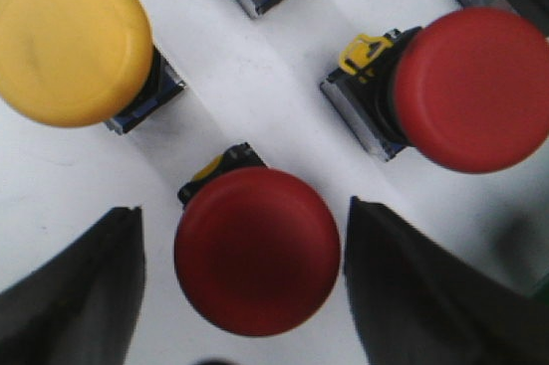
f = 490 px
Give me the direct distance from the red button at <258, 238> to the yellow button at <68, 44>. About 6 cm
